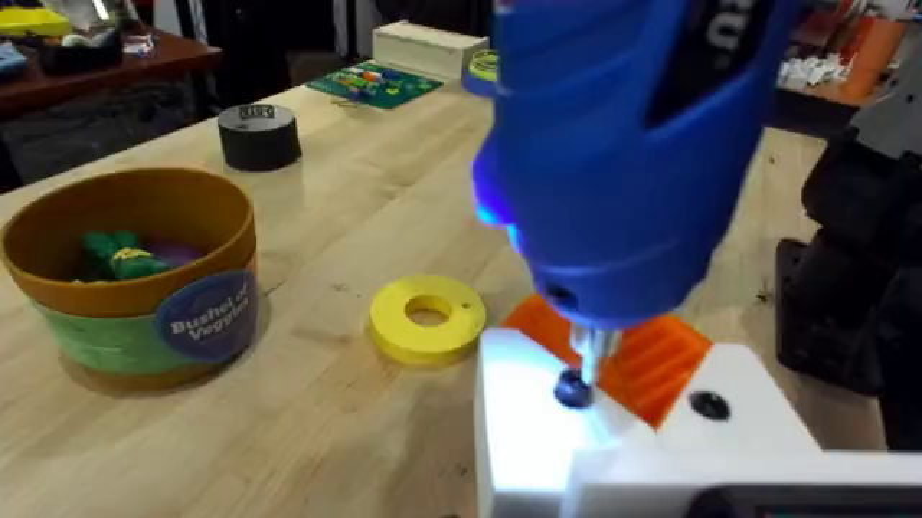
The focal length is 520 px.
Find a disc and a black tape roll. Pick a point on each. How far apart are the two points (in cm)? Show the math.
Disc: at (428, 317), depth ≈ 41.4 cm
Black tape roll: at (261, 137), depth ≈ 57.0 cm
Offset across the image ≈ 26.2 cm
Depth offset = 57.0 - 41.4 = 15.6 cm
Straight-line distance = sqrt(offset across the image^2 + depth offset^2) = sqrt(26.2^2 + 15.6^2) = 30.5 cm
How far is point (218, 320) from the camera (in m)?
0.324
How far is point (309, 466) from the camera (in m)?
0.304
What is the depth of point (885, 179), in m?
0.350
